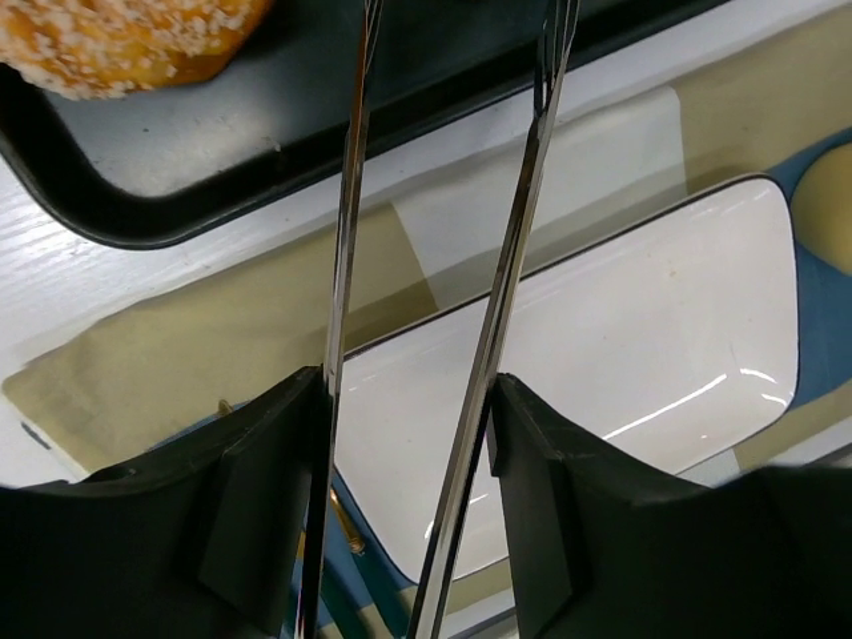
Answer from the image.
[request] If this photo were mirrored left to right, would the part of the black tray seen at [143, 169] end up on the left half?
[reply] no
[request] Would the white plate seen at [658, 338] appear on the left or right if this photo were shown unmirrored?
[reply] right
